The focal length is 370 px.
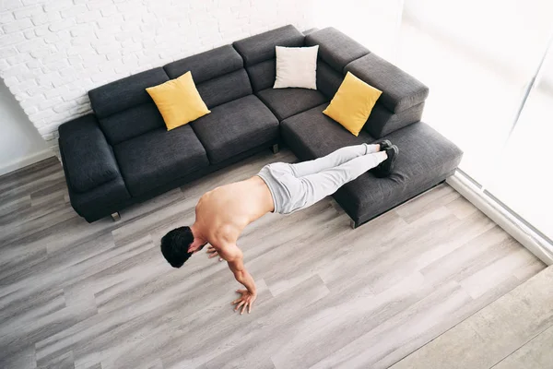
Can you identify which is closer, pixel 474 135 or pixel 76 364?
pixel 76 364

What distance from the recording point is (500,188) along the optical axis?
301cm

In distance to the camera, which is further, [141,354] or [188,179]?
[188,179]

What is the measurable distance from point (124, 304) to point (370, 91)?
2.63 m

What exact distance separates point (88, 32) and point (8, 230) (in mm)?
1974

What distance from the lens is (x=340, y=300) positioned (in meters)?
2.68

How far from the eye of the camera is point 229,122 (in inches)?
138

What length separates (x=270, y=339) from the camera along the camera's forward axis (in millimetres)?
2541

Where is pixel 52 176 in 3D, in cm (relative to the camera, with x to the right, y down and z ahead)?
(-238, -8, 390)

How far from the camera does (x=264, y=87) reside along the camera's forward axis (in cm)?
390

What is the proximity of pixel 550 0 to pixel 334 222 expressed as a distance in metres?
2.09

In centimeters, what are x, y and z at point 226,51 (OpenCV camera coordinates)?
(-52, -137, 375)

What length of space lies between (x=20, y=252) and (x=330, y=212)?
276 cm

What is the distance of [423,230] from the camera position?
3.02 m

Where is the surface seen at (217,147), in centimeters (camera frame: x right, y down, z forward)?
(-54, -34, 335)

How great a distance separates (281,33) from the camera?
3.92 metres

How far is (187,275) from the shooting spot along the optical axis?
292cm

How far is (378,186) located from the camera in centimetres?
284

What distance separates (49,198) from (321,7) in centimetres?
362

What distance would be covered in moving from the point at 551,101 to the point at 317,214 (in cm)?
185

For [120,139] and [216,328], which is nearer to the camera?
[216,328]
